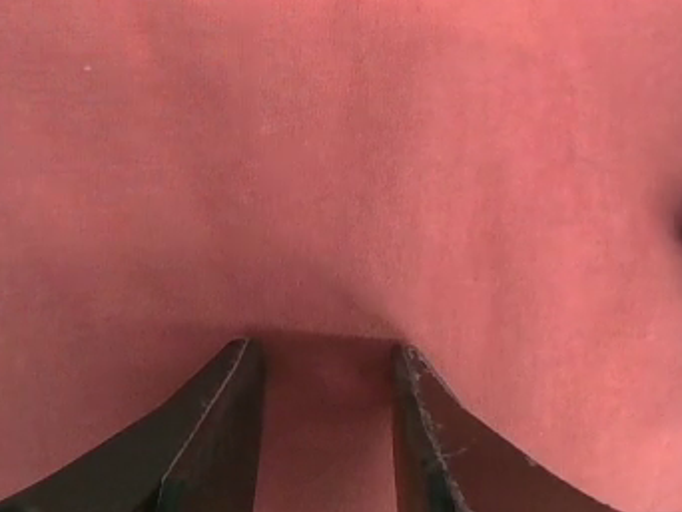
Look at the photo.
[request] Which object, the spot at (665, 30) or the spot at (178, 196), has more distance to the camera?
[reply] The spot at (665, 30)
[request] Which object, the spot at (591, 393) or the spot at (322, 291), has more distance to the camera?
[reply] The spot at (591, 393)
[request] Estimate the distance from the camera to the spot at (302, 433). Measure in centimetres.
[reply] 16.0 centimeters
